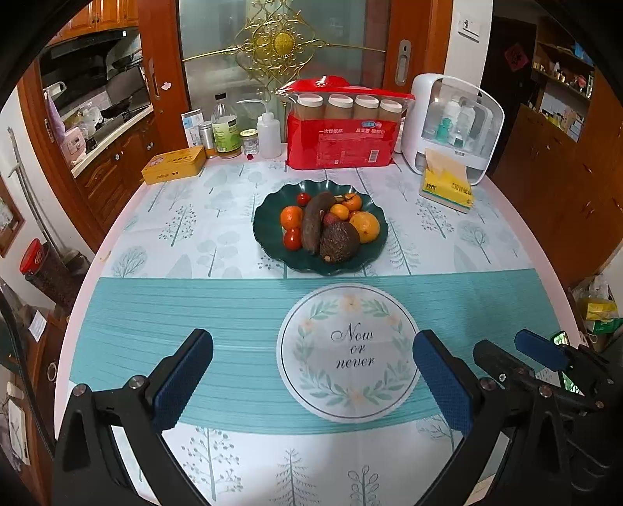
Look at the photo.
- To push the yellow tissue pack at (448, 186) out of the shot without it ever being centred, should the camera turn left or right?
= left
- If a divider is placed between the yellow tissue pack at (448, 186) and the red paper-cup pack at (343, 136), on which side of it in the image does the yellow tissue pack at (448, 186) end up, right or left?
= right
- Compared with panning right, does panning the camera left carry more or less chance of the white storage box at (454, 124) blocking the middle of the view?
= less
